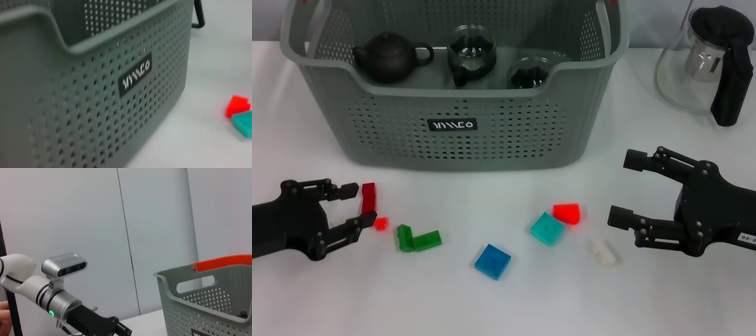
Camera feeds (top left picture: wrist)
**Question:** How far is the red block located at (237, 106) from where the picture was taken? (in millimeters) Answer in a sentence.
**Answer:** In camera coordinates, the red block located at (237, 106) has a depth of 385 mm.

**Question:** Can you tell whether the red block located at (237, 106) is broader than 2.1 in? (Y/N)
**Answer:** N

